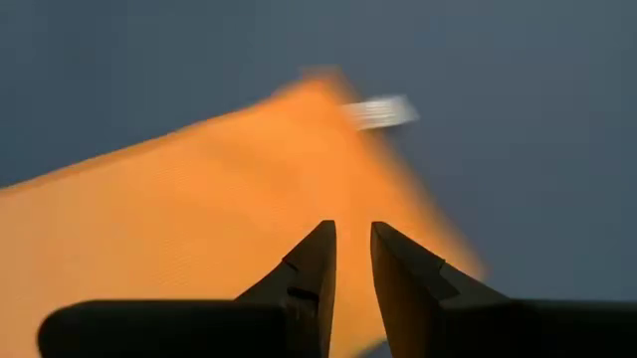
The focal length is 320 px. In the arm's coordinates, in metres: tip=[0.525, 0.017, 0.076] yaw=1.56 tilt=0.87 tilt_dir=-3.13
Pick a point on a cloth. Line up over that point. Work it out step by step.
Cloth: at (166, 220)
Where the gripper would land: (343, 281)
Offset right in the picture ~ -0.099 m
Offset up in the picture ~ 0.032 m
Picture right, in the arm's axes = (cos(yaw), sin(yaw)) = (cos(1.56), sin(1.56)) = (0.011, 1.000)
Picture up, in the arm's axes = (-sin(yaw), cos(yaw)) = (-1.000, 0.011)
Move = offset right * picture right + offset up * picture up = -0.099 * (0.011, 1.000) + 0.032 * (-1.000, 0.011) = (-0.033, -0.099) m
New position = tip + move = (0.525, 0.017) + (-0.033, -0.099) = (0.492, -0.082) m
Length of the move = sqrt((-0.033)**2 + (-0.099)**2) = 0.104 m
Lined up already (within 0.02 m)? 0.104 >= 0.02, so no
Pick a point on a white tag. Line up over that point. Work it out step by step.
White tag: at (385, 110)
Where the gripper would land: (343, 281)
Offset right in the picture ~ 0.033 m
Offset up in the picture ~ 0.114 m
Picture right, in the arm's axes = (cos(yaw), sin(yaw)) = (cos(1.56), sin(1.56)) = (0.011, 1.000)
Picture up, in the arm's axes = (-sin(yaw), cos(yaw)) = (-1.000, 0.011)
Move = offset right * picture right + offset up * picture up = 0.033 * (0.011, 1.000) + 0.114 * (-1.000, 0.011) = (-0.114, 0.034) m
New position = tip + move = (0.525, 0.017) + (-0.114, 0.034) = (0.411, 0.051) m
Length of the move = sqrt((-0.114)**2 + 0.034**2) = 0.119 m
Lined up already (within 0.02 m)? 0.119 >= 0.02, so no
